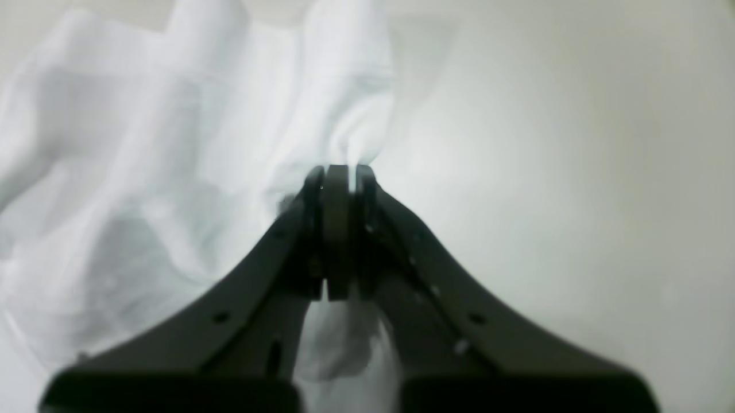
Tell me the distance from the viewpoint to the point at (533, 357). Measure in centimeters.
Around 4.9 centimeters
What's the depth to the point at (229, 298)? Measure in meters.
Around 0.062 meters
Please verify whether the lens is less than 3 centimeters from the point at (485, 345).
No
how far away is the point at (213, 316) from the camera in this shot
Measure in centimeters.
Around 5.7 centimeters
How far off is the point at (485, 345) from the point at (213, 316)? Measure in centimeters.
Around 4.7 centimeters
